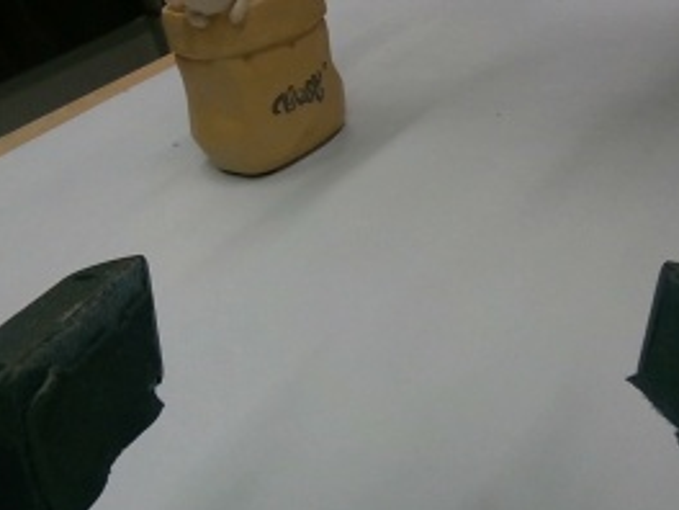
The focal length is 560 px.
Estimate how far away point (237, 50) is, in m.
0.248
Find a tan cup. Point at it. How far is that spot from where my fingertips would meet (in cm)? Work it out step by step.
Where the fingertips would meet: pixel (407, 346), depth: about 11.4 cm
Tan cup: pixel (255, 65), depth: about 25.4 cm
Ahead = object depth - fingertip depth = 25.4 - 11.4 = 14.0 cm
Right of the fingertips: about -5.7 cm
Down from the fingertips: about -11.9 cm
Straight-line distance = sqrt(ahead^2 + right^2 + down^2) = sqrt(14.0^2 + (-5.7)^2 + (-11.9)^2) = 19.2 cm
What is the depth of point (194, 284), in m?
0.233
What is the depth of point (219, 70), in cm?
25.5
